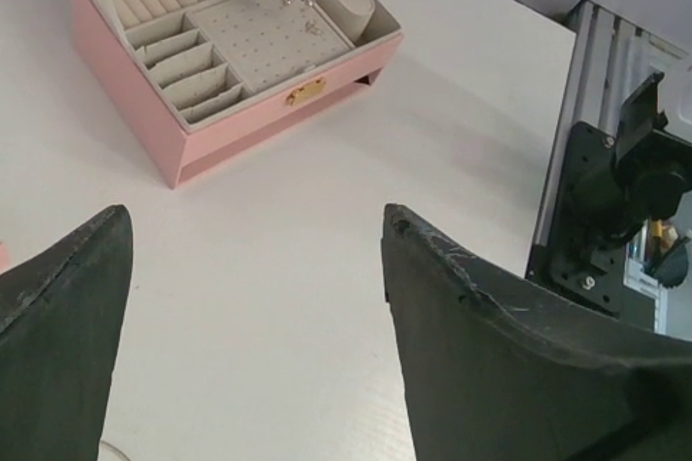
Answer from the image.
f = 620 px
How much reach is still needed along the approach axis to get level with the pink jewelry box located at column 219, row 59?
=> Around 27.2 centimetres
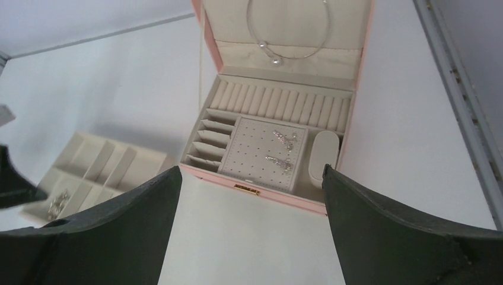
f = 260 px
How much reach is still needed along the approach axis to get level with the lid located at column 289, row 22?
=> Around 25.0 centimetres
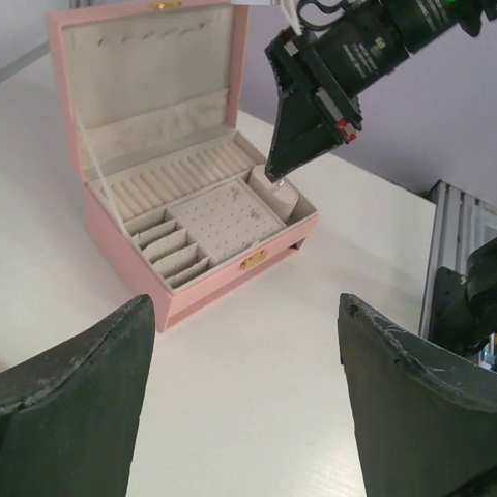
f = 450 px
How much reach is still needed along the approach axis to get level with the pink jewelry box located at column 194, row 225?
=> Around 26.1 centimetres
